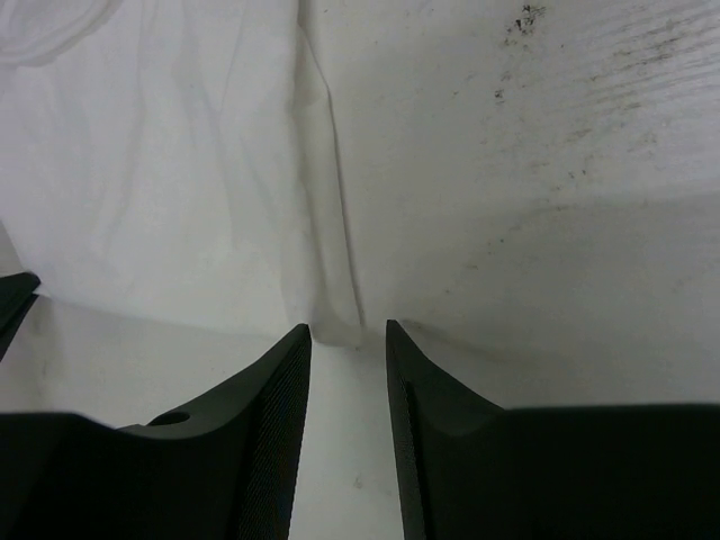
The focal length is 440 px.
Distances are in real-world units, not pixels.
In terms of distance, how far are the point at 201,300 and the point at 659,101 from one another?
0.661 ft

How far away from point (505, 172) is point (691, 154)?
4.2 centimetres

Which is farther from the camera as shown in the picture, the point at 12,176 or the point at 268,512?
the point at 12,176

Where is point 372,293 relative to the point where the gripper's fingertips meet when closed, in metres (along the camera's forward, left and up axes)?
(0.010, -0.009, 0.012)

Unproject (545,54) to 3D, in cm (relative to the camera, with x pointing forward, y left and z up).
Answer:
(11.2, -4.7, 5.6)

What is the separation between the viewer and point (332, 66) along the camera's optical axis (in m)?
0.15

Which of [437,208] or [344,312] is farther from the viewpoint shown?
[344,312]

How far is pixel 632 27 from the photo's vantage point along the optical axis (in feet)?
0.33

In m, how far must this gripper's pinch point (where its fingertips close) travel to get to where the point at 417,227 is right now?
0.04

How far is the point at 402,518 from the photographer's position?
7.5 centimetres

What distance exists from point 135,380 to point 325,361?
179 millimetres

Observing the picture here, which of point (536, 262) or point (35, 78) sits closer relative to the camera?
point (536, 262)

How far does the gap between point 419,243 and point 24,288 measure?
0.35 metres

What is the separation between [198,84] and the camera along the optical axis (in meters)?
0.19

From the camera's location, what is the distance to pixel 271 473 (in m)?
0.08

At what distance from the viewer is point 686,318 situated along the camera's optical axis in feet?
0.34

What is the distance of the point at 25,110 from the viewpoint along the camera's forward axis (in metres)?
0.31

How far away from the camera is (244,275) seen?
20.0 cm

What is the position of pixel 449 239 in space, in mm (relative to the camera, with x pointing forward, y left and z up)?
(137, -27, 11)

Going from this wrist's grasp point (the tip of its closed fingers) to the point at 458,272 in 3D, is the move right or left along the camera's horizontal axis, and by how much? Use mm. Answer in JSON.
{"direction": "right", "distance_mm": 35}

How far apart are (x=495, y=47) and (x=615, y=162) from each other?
0.144ft

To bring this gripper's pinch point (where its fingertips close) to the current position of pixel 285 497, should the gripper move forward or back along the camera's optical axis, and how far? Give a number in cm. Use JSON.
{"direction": "back", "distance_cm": 5.7}

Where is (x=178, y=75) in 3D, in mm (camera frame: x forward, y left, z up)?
(201, 84, 91)

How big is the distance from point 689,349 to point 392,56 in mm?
115

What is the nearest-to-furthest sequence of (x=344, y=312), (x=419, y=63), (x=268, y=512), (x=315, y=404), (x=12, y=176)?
(x=268, y=512)
(x=419, y=63)
(x=344, y=312)
(x=315, y=404)
(x=12, y=176)

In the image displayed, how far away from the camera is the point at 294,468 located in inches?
4.02

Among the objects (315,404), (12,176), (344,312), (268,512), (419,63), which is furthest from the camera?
(12,176)
